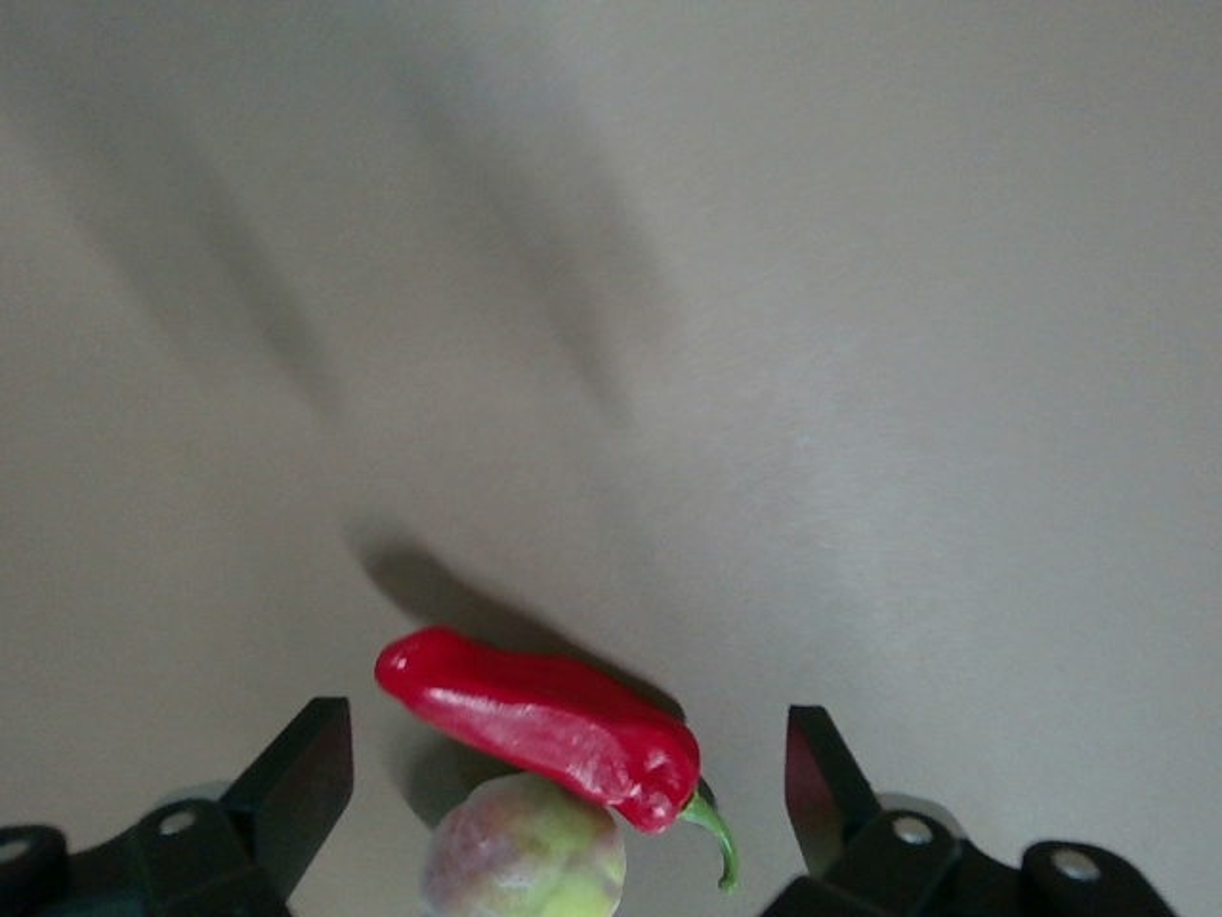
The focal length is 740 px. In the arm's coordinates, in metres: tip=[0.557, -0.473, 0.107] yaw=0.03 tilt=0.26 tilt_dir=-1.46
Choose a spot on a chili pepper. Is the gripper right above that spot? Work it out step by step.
Chili pepper: pixel (547, 717)
Going straight down, the gripper lands at: (580, 535)
Offset right in the image ~ -0.012 m
Offset up in the image ~ -0.048 m
Image right, in the arm's axes = (cos(yaw), sin(yaw)) = (cos(0.03), sin(0.03)) = (1.000, 0.030)
Image up, in the arm's axes = (-sin(yaw), cos(yaw)) = (-0.030, 1.000)
Move = offset right * image right + offset up * image up = -0.012 * (1.000, 0.030) + (-0.048) * (-0.030, 1.000) = (-0.011, -0.048) m
Target = tip + move = (0.557, -0.473) + (-0.011, -0.048) = (0.546, -0.521) m
Length of the move = sqrt((-0.011)**2 + (-0.048)**2) = 0.049 m
Lined up (within 0.02 m)? 0.049 >= 0.02, so no
